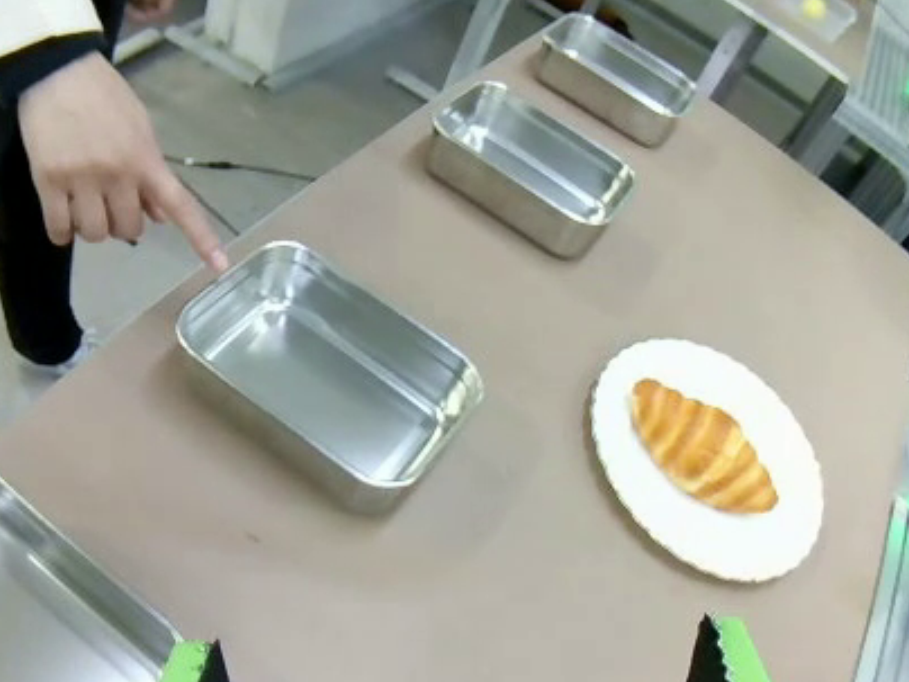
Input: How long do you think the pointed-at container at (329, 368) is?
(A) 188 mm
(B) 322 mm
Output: (A)
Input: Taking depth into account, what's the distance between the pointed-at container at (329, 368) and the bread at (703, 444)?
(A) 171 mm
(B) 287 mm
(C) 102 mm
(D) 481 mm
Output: (B)
